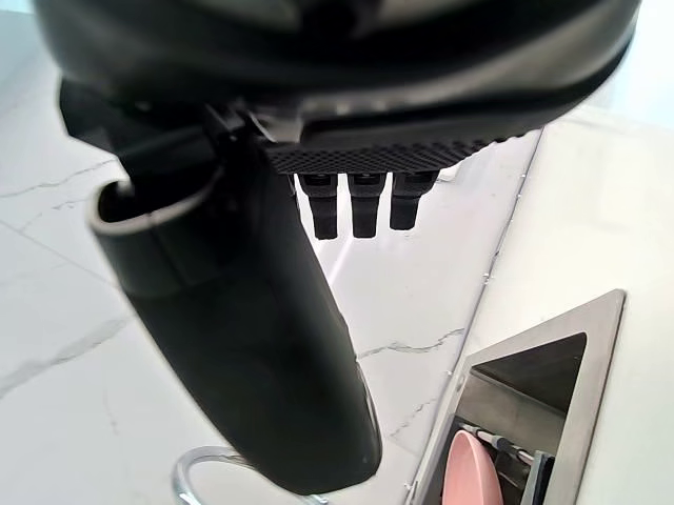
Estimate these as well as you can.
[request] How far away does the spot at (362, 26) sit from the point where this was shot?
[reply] Maybe 1.6in.
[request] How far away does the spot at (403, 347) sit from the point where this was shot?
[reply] Maybe 25.3in.
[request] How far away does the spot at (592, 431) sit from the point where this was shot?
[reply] Maybe 5.8in.
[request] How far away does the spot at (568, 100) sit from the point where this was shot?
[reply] Maybe 2.2in.
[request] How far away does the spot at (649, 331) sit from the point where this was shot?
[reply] Maybe 5.5in.
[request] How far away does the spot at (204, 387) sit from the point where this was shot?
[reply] Maybe 2.6in.
